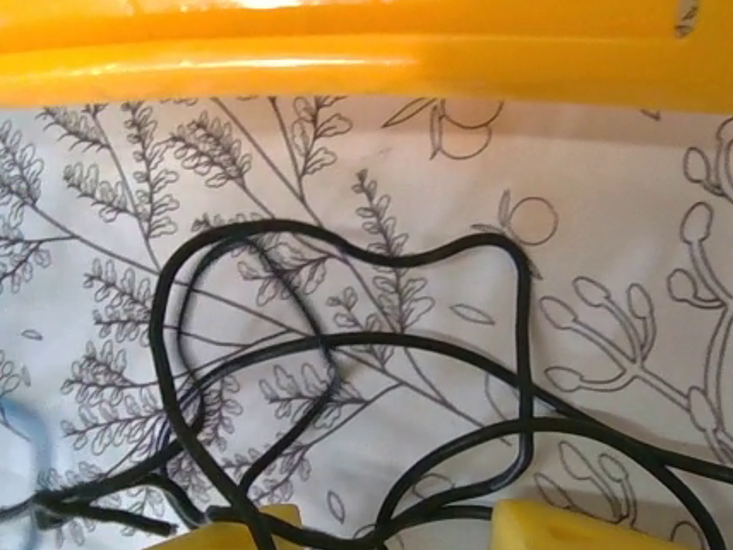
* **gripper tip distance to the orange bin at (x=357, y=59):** 6.3 cm.
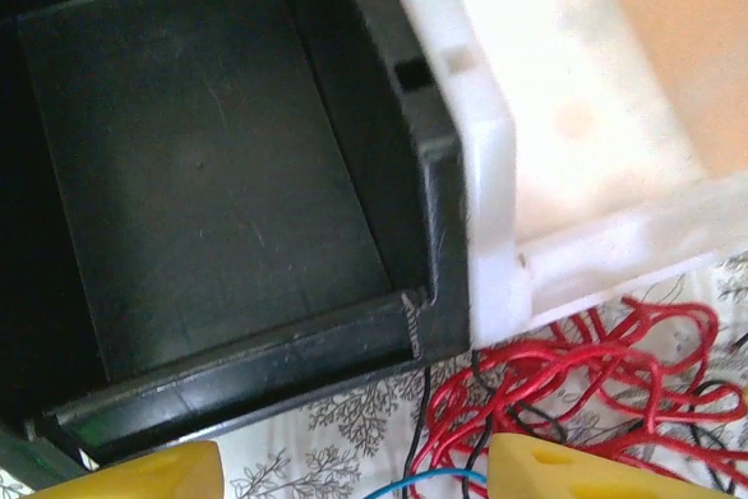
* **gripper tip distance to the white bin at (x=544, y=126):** 14.3 cm.
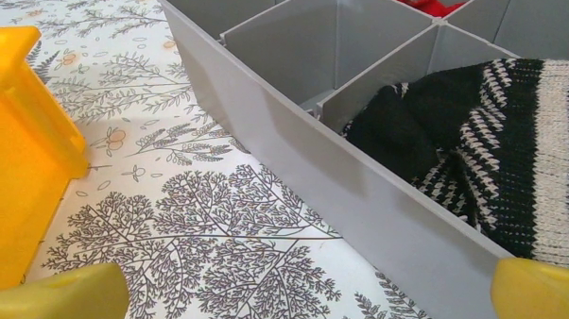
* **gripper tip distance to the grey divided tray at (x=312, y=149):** 5.7 cm.
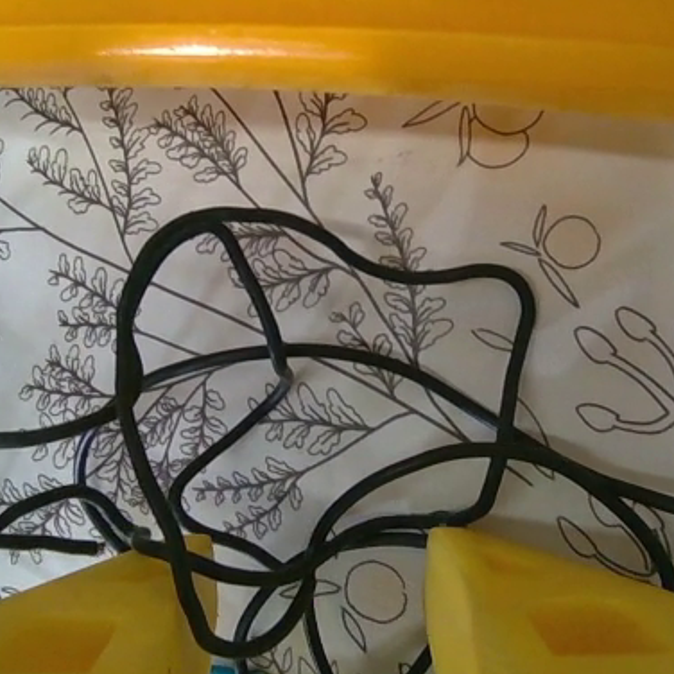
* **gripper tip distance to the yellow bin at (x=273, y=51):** 6.5 cm.
